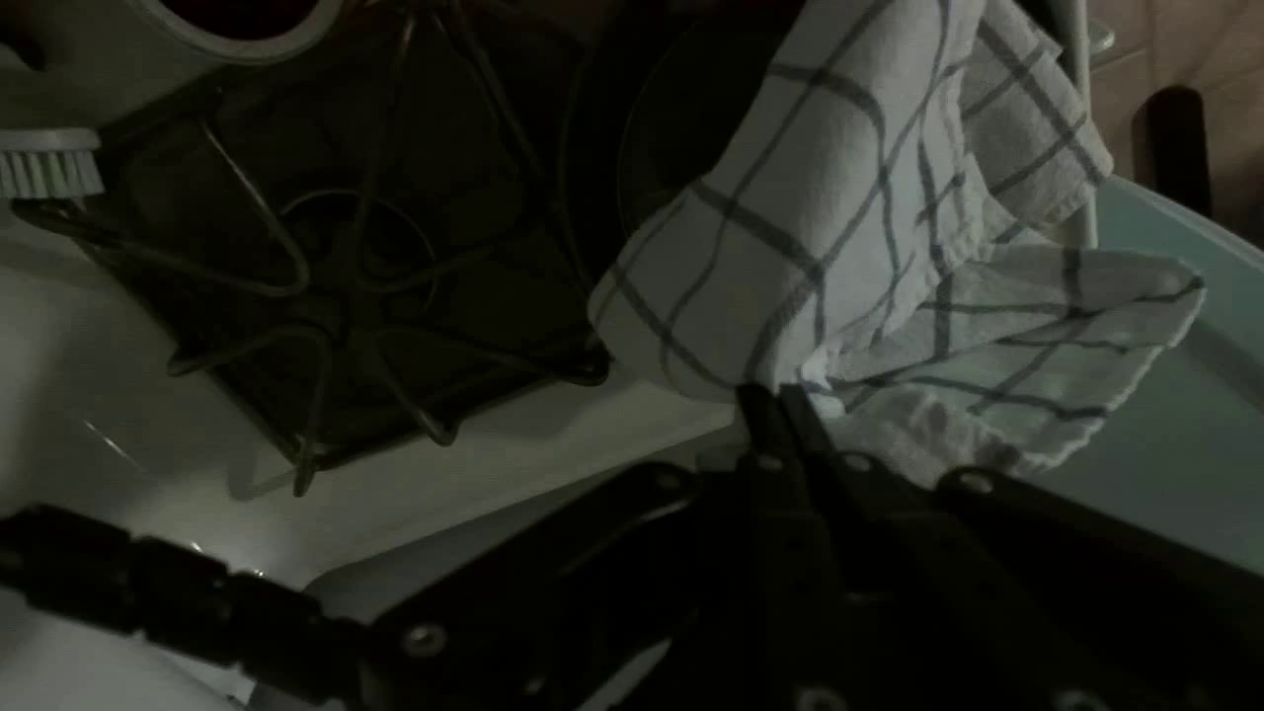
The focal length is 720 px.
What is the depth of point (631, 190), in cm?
31.2
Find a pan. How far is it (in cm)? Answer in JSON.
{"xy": [681, 118], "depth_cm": 30.4}
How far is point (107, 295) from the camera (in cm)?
38.3
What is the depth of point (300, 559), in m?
0.49
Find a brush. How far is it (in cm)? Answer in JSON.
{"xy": [49, 163], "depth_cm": 31.3}
